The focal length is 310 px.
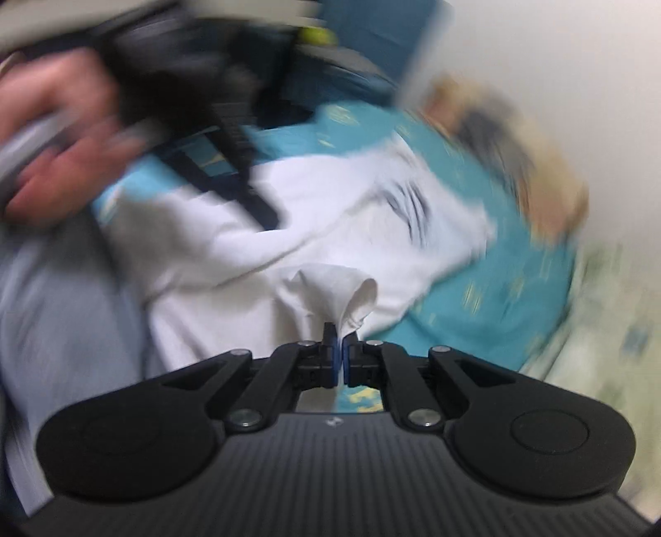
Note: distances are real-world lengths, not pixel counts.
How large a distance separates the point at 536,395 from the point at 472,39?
4.915 feet

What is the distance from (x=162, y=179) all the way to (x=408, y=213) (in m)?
0.37

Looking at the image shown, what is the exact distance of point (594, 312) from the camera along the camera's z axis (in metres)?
0.39

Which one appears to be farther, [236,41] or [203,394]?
[236,41]

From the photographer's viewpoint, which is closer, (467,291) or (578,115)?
(467,291)

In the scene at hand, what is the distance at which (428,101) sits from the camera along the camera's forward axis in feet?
3.71

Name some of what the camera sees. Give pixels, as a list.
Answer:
- white garment (347,289)

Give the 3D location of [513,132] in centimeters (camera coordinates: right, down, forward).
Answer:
(65.4, -46.2, 93.4)

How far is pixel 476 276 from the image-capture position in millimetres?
500

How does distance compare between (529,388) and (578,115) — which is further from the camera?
(578,115)

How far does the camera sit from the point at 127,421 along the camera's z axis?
0.05m

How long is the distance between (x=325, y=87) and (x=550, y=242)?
100.3 centimetres

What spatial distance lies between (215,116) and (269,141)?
344 mm

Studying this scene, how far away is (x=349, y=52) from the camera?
1183mm

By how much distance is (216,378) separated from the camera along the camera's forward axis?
71 millimetres

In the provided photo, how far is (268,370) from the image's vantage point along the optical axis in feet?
0.26

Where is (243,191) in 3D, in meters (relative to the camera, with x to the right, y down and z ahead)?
(-0.068, -0.049, 0.215)

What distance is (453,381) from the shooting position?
0.07 meters
